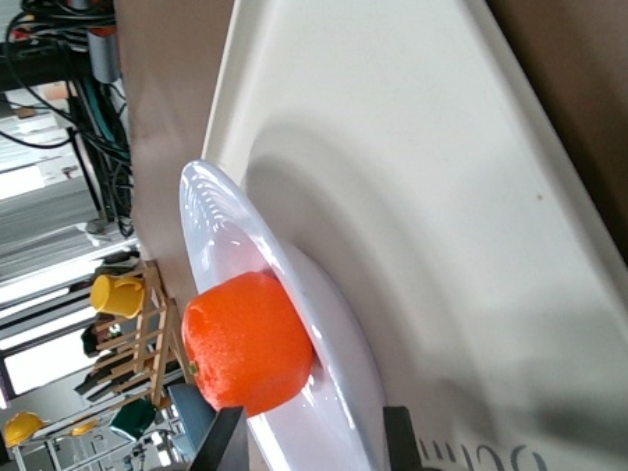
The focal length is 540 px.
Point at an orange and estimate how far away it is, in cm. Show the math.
Pixel: (247, 343)
Edges: (216, 285), (276, 406)
Size in the image = √((276 − 216)² + (406 − 285)²) = 135 px
Real size ≈ 6.1 cm
Depth = focal length × real size / size in the image = 540 × 6.1 / 135 = 24.4 cm
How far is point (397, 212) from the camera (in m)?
0.171
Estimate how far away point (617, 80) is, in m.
0.097
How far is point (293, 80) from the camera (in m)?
0.206
